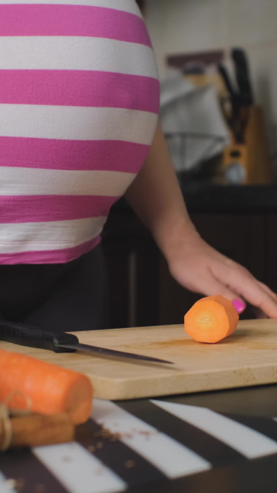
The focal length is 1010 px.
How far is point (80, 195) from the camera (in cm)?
99.7
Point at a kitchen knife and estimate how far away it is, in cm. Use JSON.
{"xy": [243, 76], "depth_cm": 233.3}
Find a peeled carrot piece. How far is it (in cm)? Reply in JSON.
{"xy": [211, 319], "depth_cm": 91.0}
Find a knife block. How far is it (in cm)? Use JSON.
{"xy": [251, 150], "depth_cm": 229.0}
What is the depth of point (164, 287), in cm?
195.9
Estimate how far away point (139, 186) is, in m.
1.19
